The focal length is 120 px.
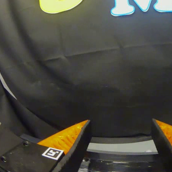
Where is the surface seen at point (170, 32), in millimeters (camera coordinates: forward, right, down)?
(436, 389, -293)

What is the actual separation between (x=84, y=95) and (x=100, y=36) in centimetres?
40.1

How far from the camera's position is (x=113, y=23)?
0.504 m

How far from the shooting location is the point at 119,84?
26.02 inches

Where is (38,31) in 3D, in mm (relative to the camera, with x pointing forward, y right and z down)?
(617, -298, -333)

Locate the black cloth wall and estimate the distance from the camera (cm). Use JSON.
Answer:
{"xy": [112, 65], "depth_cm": 61.4}

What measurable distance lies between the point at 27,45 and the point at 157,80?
80.9cm

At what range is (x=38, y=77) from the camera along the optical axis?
0.785 meters

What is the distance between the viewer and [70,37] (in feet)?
1.963

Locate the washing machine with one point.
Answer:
(120, 147)

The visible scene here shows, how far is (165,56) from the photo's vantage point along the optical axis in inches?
20.04

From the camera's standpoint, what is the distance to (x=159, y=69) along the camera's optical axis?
55.2cm

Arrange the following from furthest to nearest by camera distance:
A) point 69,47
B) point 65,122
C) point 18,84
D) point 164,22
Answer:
1. point 65,122
2. point 18,84
3. point 69,47
4. point 164,22

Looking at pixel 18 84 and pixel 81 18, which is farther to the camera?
pixel 18 84

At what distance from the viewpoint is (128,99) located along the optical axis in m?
0.697

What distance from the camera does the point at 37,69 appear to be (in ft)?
2.474

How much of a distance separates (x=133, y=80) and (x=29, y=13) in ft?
2.509

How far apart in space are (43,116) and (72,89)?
0.437 meters

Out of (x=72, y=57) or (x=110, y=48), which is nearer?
(x=110, y=48)
